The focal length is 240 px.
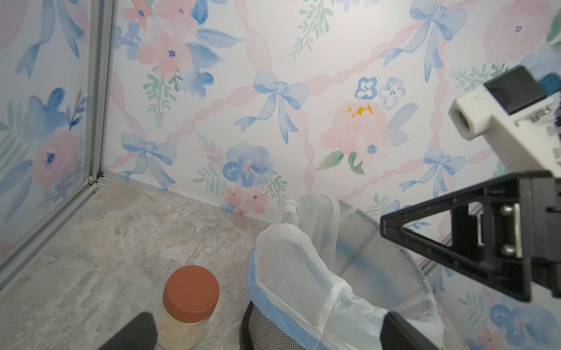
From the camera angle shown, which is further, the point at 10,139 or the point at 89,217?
the point at 89,217

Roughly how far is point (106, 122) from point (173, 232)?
326 millimetres

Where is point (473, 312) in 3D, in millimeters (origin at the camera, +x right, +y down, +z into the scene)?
(624, 418, 787)

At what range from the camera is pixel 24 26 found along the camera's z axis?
0.338 metres

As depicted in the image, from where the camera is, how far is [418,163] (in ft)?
2.514

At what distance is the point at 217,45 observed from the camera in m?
0.564

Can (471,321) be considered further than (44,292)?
Yes

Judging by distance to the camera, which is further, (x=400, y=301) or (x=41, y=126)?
(x=41, y=126)

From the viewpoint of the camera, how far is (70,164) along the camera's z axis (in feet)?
1.819

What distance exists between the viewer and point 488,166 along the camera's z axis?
796 mm

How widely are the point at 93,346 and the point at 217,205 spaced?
0.451 meters

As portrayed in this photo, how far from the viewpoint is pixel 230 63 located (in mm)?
585

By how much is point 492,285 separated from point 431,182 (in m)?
0.769

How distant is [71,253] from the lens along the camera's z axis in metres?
0.424

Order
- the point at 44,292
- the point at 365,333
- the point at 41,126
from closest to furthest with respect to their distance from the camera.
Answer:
the point at 365,333 → the point at 44,292 → the point at 41,126

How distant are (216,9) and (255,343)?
0.642 m

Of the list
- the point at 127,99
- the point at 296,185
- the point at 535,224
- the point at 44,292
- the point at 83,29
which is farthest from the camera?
the point at 296,185

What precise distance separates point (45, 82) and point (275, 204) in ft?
1.946

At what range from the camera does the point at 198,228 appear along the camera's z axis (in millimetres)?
616

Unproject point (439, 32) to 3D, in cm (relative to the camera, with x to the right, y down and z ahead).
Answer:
(38.2, -32.0, 60.9)

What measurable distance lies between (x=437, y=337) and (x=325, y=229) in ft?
0.686

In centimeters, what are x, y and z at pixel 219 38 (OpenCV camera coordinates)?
(-14.3, -29.5, 55.9)

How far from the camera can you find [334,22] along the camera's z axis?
57.5 centimetres
